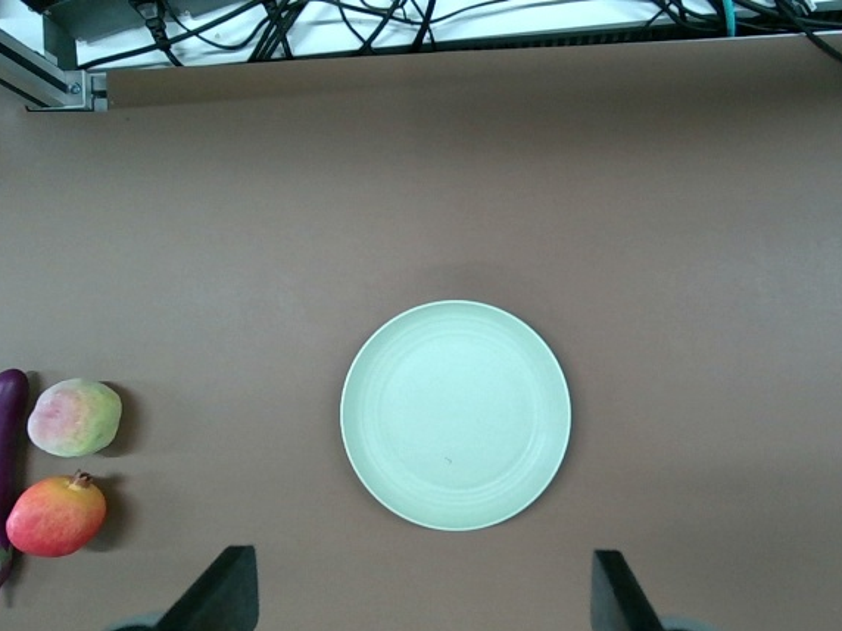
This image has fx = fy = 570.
the green plate @ x=455, y=414 horizontal offset from tool tip - 3 mm to the right
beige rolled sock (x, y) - No beige rolled sock in view
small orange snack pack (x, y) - Small orange snack pack not visible
